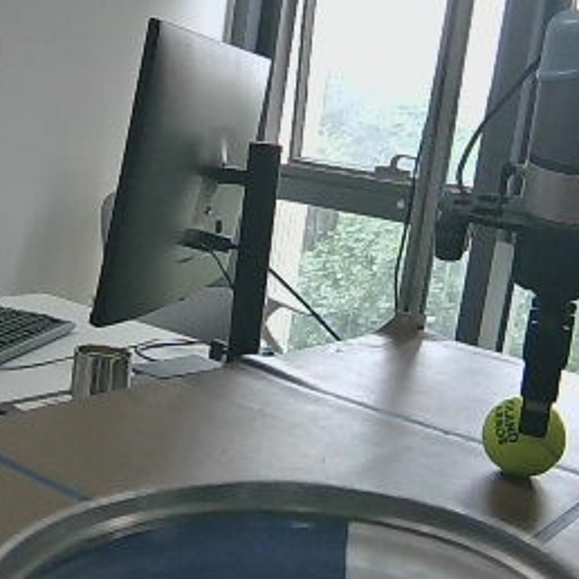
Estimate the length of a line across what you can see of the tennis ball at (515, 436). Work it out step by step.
Real size ≈ 6.5 cm
Edge pixels: (483, 424), (561, 453)
Size in pixels = √((561 − 483)² + (453 − 424)²) = 83 px
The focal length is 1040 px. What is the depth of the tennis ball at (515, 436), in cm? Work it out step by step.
Depth = focal length × real size / size in pixels = 1040 × 6.5 / 83 = 81.4 cm
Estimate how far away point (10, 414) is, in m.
0.952
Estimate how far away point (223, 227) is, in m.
1.388
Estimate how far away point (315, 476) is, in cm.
81.2
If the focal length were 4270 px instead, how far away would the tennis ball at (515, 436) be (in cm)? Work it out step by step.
Depth = focal length × real size / size in pixels = 4270 × 6.5 / 83 = 334.4 cm
